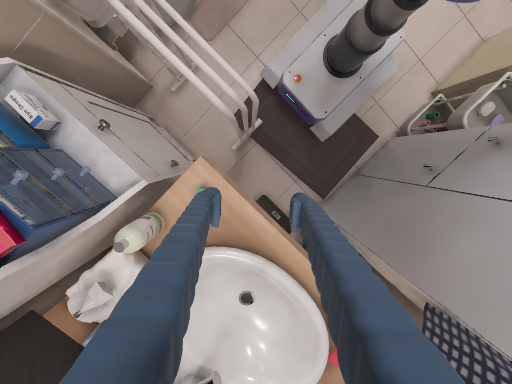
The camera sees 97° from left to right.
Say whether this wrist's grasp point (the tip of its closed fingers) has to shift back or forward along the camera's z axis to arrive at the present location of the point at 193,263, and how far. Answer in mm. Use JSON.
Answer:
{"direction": "back", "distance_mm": 183}

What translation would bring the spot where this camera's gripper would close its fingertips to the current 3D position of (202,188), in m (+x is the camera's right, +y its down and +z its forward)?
(-0.126, -0.030, 0.229)

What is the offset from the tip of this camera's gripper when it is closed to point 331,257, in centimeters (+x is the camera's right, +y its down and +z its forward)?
(4.3, 1.5, -17.4)

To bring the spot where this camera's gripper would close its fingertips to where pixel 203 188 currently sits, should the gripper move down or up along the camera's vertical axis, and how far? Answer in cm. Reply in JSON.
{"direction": "up", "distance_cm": 3.0}

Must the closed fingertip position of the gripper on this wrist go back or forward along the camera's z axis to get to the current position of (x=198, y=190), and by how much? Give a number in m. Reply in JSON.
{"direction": "forward", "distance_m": 0.230}

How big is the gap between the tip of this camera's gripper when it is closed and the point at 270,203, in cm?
108.2

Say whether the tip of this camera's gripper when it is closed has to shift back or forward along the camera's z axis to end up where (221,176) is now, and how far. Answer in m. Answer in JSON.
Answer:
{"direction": "forward", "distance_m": 0.247}

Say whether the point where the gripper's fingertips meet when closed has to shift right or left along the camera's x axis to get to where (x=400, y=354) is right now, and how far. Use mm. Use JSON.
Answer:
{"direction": "right", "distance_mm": 42}

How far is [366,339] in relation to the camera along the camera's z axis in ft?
0.24

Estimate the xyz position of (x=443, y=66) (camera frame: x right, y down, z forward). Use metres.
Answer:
(1.094, -0.732, 1.313)

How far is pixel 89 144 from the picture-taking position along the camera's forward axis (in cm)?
56.1

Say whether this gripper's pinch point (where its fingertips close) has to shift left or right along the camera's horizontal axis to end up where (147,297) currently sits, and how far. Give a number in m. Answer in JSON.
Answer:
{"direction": "left", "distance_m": 0.039}

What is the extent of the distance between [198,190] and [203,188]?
0.50 inches

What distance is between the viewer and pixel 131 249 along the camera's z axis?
0.43m

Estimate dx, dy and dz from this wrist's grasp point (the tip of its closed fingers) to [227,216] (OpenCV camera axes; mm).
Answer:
(-71, 40, 263)

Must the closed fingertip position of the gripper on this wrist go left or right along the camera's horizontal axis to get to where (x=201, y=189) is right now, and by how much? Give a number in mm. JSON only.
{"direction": "left", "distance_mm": 128}

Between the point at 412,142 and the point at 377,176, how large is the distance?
232 millimetres

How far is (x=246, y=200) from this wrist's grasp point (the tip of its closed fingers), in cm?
26.0

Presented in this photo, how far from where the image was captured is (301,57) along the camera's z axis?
41.51 inches
